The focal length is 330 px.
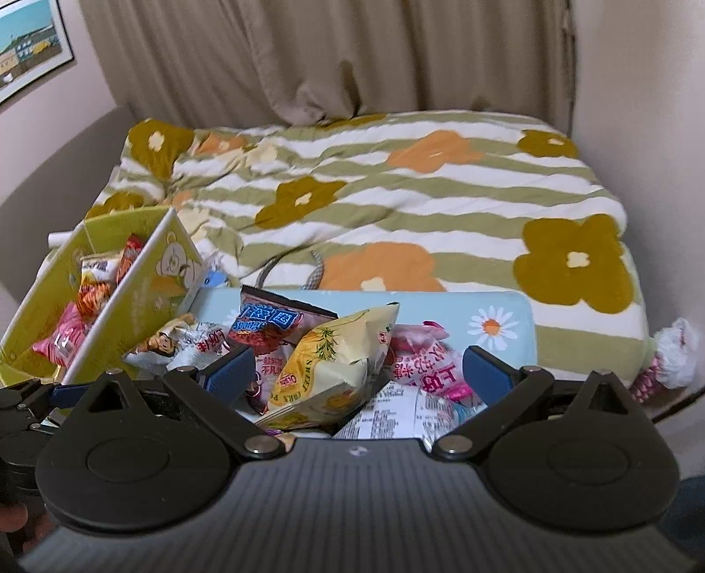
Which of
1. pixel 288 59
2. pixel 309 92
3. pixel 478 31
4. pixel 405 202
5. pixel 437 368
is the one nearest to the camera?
pixel 437 368

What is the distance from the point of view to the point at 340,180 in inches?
34.91

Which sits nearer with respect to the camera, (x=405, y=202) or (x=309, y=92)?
(x=405, y=202)

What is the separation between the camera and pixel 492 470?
1.87 inches

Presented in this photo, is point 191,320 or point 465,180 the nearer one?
point 191,320

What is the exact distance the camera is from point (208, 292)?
431 millimetres

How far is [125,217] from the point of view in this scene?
0.406m

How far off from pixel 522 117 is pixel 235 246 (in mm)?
1133

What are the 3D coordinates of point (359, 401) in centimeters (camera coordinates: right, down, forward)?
(0.2, 8.5, 20.8)

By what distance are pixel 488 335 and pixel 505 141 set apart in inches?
31.99

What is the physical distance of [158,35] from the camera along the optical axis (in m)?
1.014

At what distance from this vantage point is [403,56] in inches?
41.75

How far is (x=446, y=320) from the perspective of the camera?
1.117 feet

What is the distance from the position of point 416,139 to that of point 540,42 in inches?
27.65

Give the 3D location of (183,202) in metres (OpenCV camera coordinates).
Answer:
(-0.607, -0.252, 1.017)

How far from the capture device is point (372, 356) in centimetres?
22.7

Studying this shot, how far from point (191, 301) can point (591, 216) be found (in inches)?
31.31
